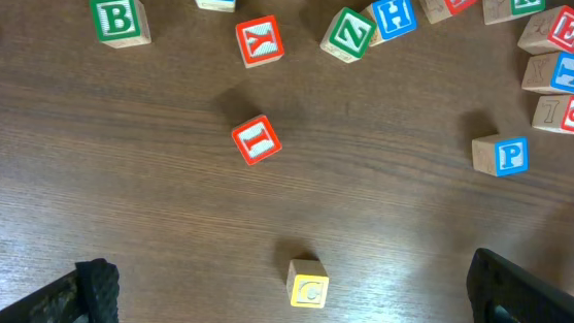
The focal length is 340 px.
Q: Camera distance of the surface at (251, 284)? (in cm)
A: About 31.5 centimetres.
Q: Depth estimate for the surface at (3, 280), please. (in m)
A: That's 0.285 metres.
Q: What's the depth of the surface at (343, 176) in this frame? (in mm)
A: Estimated at 308 millimetres.
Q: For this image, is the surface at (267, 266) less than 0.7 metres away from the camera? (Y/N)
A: Y
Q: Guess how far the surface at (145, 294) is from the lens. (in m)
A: That's 0.304 metres.
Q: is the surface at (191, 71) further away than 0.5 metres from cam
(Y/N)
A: N
